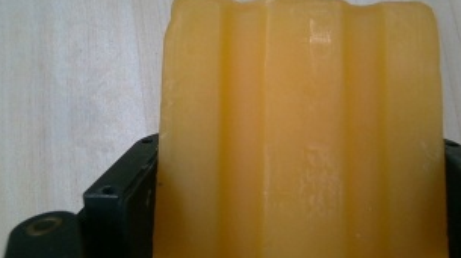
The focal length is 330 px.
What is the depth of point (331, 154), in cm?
7.3
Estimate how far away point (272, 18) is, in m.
0.08
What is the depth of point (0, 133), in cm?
16.4
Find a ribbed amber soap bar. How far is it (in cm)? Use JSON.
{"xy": [300, 224], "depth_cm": 7.1}
